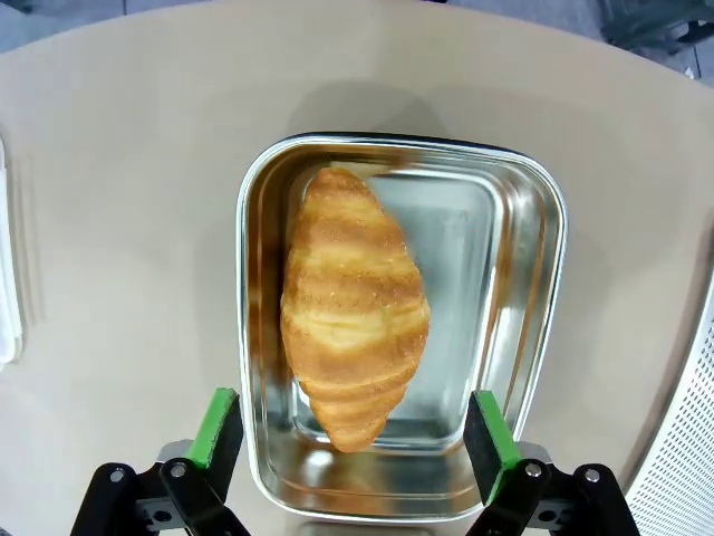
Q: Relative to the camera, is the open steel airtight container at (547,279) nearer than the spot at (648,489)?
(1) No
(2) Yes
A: 2
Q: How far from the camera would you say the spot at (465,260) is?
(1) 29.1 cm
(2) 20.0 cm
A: 2
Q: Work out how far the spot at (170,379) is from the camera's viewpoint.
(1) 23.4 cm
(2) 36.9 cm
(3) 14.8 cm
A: 1
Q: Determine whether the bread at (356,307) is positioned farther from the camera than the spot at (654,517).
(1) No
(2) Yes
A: 1
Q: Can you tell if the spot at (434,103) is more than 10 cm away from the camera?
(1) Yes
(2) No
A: 1
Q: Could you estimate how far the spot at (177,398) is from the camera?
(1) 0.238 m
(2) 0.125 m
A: 1
